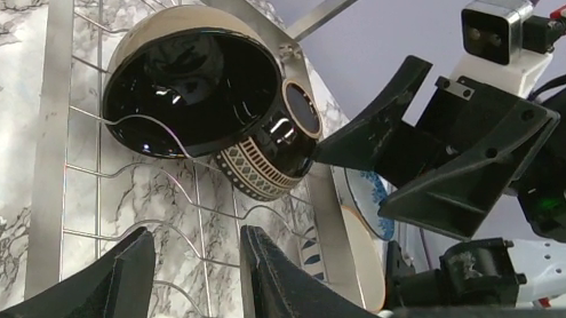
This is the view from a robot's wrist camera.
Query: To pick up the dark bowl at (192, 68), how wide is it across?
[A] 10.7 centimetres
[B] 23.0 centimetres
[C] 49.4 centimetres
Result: A
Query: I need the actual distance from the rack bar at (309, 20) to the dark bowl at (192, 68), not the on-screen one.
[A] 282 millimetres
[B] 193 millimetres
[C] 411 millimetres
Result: A
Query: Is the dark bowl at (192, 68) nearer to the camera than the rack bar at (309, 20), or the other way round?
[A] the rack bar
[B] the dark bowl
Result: B
